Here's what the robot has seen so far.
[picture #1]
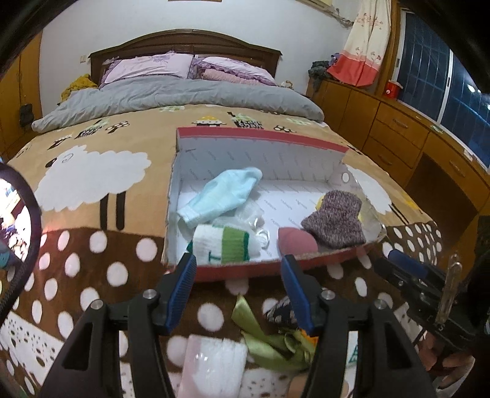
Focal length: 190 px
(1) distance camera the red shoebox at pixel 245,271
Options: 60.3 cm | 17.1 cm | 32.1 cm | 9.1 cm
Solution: 17.1 cm
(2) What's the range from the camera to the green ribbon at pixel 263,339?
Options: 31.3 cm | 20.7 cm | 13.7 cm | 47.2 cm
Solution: 13.7 cm
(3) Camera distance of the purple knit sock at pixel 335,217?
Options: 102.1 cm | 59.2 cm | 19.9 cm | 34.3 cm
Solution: 19.9 cm
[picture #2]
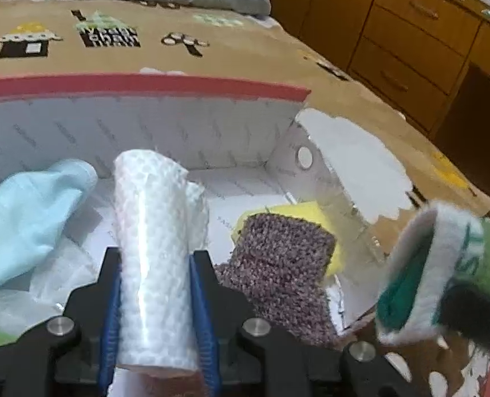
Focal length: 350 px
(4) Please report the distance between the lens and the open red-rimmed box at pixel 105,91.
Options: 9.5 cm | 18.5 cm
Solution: 18.5 cm
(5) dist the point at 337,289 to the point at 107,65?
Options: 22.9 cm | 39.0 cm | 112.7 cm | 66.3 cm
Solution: 39.0 cm
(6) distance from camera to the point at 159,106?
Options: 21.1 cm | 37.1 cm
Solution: 21.1 cm
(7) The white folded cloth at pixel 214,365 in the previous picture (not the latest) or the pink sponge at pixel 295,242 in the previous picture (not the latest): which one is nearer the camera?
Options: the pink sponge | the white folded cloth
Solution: the white folded cloth
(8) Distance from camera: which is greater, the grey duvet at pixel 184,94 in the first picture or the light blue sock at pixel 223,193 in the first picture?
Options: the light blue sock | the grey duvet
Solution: the grey duvet
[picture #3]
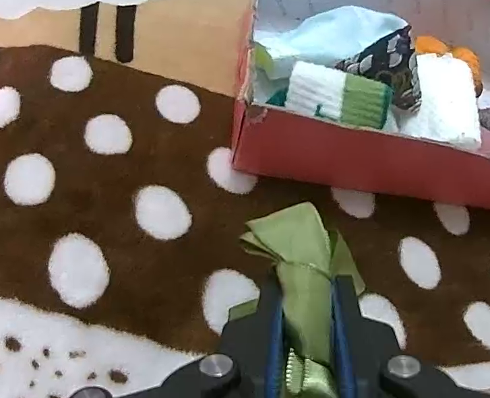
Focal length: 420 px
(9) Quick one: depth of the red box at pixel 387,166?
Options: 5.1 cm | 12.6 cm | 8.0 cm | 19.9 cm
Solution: 19.9 cm
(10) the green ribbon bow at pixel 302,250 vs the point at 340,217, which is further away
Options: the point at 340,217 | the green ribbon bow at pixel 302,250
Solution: the point at 340,217
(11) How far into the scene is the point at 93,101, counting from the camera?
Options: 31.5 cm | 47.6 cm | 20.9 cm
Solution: 20.9 cm
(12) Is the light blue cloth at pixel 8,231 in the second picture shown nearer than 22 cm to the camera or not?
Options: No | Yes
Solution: Yes
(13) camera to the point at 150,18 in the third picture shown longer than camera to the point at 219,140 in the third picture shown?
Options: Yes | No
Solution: Yes
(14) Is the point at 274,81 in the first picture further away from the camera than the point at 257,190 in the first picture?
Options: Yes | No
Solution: Yes
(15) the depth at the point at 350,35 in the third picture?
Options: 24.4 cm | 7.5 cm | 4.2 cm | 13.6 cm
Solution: 24.4 cm
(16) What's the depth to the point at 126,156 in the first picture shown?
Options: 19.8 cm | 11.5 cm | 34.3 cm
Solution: 34.3 cm
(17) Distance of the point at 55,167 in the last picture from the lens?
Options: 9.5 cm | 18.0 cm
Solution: 18.0 cm
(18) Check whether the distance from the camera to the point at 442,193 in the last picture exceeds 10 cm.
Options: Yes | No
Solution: Yes
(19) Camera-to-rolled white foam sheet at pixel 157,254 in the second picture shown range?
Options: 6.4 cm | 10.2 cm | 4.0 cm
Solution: 10.2 cm
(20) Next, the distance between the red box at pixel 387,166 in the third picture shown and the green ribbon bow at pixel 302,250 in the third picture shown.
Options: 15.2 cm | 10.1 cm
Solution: 10.1 cm
